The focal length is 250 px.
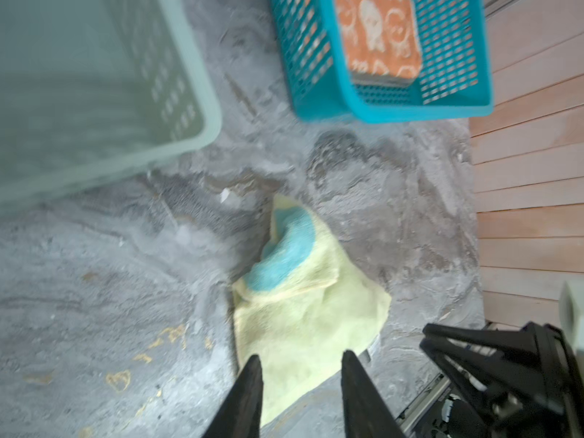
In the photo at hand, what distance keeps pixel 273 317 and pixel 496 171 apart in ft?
2.193

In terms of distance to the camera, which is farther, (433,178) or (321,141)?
(433,178)

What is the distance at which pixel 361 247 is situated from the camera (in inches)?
13.29

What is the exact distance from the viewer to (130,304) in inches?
7.44

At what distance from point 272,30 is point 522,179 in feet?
2.112

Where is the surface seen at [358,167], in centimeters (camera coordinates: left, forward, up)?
(-9.4, 34.3, 6.7)

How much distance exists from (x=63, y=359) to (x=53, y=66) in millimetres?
184

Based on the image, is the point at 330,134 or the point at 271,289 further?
the point at 330,134

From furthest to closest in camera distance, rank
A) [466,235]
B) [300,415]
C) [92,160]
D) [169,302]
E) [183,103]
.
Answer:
[466,235] > [300,415] > [169,302] > [92,160] > [183,103]

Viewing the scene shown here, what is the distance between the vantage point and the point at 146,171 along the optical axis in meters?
0.200

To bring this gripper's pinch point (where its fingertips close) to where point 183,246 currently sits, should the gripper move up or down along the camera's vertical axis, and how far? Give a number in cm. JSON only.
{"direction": "up", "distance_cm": 3.1}

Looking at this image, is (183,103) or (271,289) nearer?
(183,103)

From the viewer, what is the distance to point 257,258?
0.819 ft

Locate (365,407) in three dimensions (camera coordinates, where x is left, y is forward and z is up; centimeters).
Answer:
(-2.0, 6.4, -4.8)

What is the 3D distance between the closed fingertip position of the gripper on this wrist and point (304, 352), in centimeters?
19.9

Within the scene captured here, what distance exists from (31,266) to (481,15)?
575 millimetres

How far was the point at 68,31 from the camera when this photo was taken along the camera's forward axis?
0.180 m

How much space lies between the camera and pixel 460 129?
1.806 ft

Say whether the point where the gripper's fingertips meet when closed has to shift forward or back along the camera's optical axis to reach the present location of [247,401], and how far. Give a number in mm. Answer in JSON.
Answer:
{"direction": "back", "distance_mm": 23}

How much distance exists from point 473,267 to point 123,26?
70.7 centimetres

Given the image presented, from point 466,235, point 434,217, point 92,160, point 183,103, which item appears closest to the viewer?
point 183,103

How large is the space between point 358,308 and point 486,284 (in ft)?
1.844

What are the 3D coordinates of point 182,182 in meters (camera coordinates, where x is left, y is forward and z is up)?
(0.093, 0.215, 0.029)

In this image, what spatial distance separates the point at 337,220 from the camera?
31.4 cm

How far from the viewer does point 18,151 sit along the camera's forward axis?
16.2cm

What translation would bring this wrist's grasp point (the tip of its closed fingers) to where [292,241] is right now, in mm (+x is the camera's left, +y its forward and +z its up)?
(2, 110, 36)

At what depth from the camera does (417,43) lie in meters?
0.387
